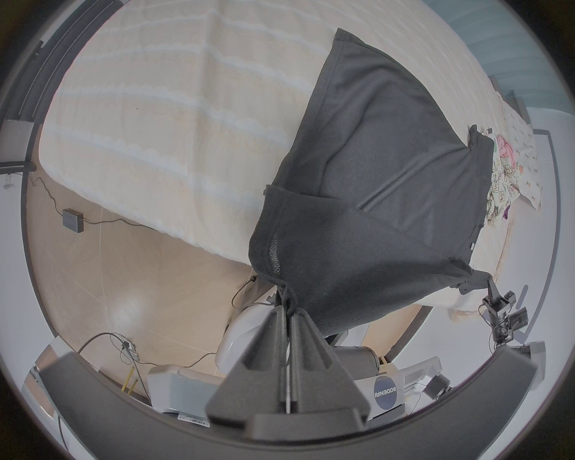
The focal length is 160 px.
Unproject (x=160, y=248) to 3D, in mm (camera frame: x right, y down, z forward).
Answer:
(-535, 78, 546)

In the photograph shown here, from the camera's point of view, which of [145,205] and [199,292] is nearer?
[145,205]

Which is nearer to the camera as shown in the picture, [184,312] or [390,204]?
[390,204]

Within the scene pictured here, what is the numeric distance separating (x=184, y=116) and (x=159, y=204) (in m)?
0.10

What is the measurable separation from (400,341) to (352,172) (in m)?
1.67

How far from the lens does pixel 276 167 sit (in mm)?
162

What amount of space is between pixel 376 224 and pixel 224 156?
20.1 centimetres

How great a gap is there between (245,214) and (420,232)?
270 mm

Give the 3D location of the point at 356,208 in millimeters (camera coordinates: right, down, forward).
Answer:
(84, -26, 178)

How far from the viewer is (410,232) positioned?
20.6 centimetres

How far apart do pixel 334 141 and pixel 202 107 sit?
15.2 cm

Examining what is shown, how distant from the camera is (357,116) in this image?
155 millimetres

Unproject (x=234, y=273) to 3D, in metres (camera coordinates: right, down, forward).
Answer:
(-0.222, 0.183, 0.625)

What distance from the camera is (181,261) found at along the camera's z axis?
0.57m

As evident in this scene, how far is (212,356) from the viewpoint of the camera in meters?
0.74

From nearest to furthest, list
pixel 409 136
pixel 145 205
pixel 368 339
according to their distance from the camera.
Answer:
pixel 145 205 → pixel 409 136 → pixel 368 339

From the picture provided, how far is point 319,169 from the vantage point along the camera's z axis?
0.532 ft

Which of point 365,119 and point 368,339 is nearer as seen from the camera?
point 365,119

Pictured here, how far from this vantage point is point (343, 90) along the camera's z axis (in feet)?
0.48

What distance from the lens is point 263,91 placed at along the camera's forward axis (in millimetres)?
139

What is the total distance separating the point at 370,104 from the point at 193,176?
0.772 feet

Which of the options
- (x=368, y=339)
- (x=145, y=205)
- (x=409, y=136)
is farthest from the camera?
(x=368, y=339)

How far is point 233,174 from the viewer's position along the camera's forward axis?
0.15m
